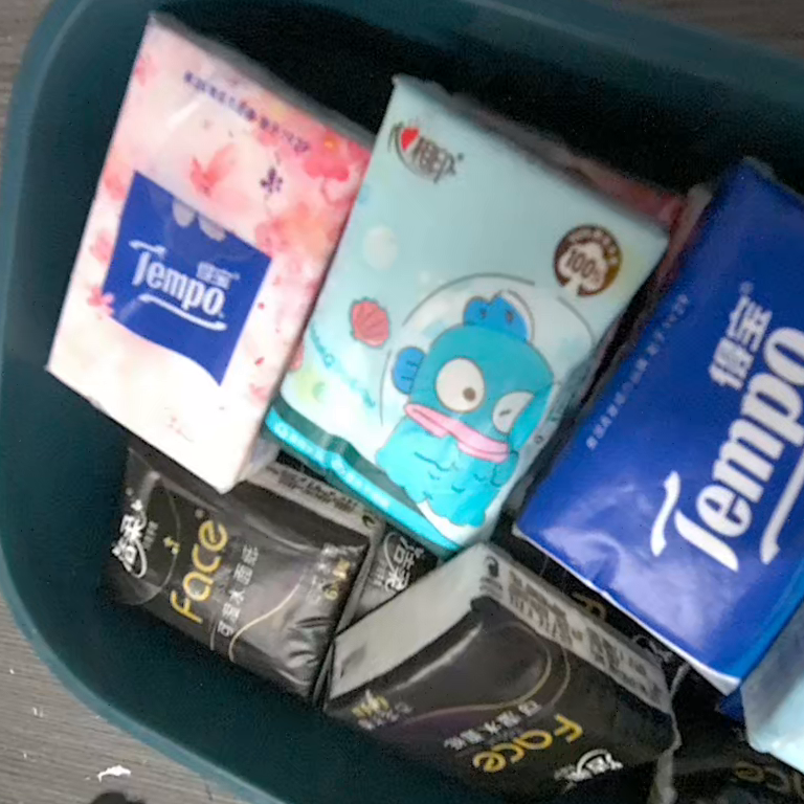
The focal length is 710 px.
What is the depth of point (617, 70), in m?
0.12
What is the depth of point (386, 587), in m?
0.16
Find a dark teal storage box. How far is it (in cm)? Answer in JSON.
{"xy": [32, 149], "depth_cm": 13.5}
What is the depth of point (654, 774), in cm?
17.5
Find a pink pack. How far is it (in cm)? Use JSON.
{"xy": [205, 248], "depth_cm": 13.4}
